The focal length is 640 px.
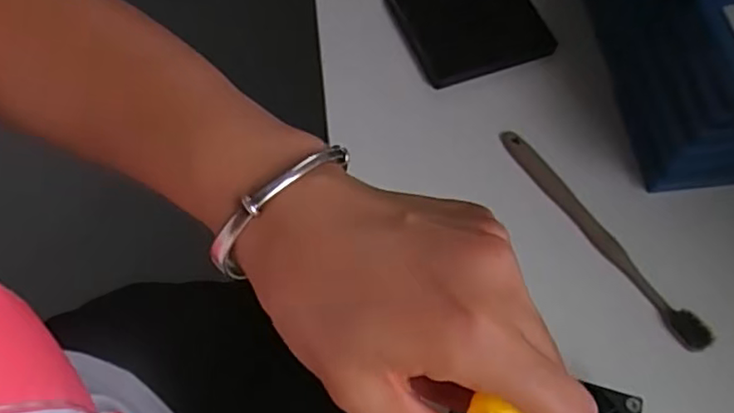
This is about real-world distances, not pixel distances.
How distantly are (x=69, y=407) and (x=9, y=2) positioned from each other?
176 millimetres

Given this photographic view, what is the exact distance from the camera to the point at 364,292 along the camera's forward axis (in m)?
0.197

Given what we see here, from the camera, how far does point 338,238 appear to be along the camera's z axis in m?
0.208

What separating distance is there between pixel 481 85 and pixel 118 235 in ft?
1.167

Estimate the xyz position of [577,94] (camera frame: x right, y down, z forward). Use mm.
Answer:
(145, -77, 442)

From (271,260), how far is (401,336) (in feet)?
0.165

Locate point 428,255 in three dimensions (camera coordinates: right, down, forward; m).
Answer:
(0.019, 0.015, 0.199)

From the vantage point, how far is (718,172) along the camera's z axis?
0.400 meters

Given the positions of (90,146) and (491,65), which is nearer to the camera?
(90,146)

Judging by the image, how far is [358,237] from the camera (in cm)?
20.7

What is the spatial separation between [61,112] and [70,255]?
1.180 feet

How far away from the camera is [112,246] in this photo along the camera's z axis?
0.596m

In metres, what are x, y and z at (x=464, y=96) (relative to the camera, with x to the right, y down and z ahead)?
(0.069, -0.078, 0.453)

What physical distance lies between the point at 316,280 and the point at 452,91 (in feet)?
0.927

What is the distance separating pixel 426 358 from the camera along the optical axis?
191 mm

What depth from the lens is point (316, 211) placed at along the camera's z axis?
0.698 feet

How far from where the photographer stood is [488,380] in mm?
189

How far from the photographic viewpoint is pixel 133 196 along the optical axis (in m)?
0.565

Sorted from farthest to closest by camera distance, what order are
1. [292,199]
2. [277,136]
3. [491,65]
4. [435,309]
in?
[491,65] → [277,136] → [292,199] → [435,309]

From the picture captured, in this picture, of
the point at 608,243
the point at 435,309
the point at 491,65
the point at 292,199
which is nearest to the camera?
the point at 435,309

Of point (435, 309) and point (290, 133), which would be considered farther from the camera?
point (290, 133)

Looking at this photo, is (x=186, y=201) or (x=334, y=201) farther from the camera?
(x=186, y=201)

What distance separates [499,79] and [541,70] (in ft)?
0.102
